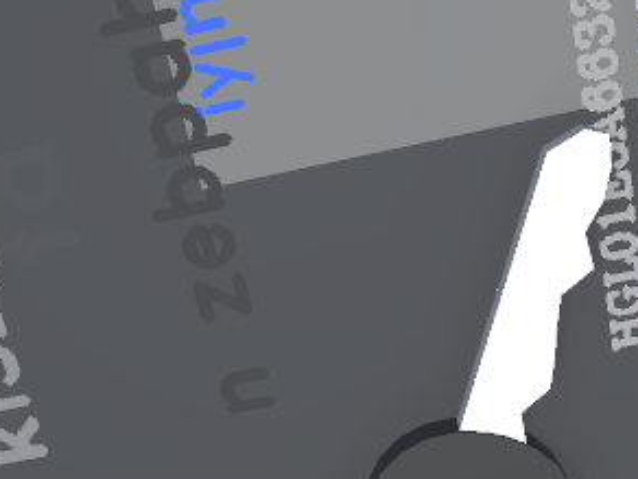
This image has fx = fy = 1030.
How far is the key at (486, 453) from where the picture was taken?
0.11 m
What's the depth to the book at (245, 232)?
0.11 m
From the camera, how far is pixel (536, 410)?
0.11 m
